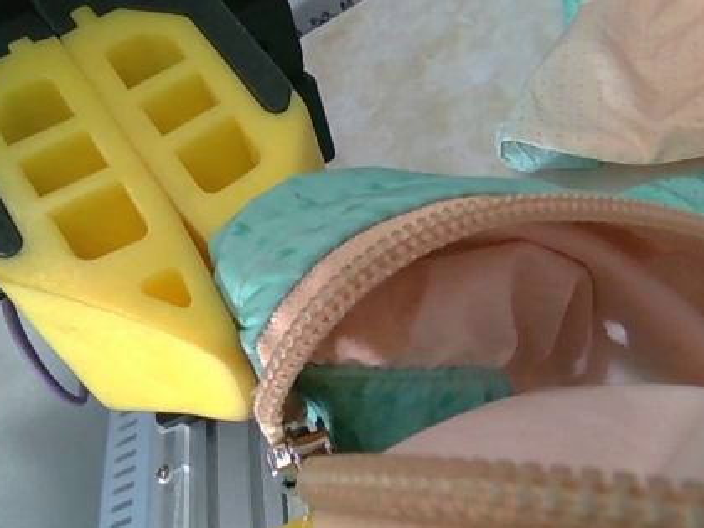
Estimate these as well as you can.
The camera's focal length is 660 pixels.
Work out whether the surface at (5, 423) or the surface at (319, 222) is the more distant one.

the surface at (5, 423)

How much distance separates the camera from the ribbed peach zipper at (490, 212)?

about 81 mm

please estimate depth for the surface at (339, 155)

about 474 mm

Which object lies further away from the lens, the surface at (441, 0) or the surface at (72, 124)?

the surface at (441, 0)

I'd like the distance from the camera to the surface at (148, 384).

about 95 mm

How far is the surface at (339, 155) located from the surface at (275, 285)?

about 401 mm

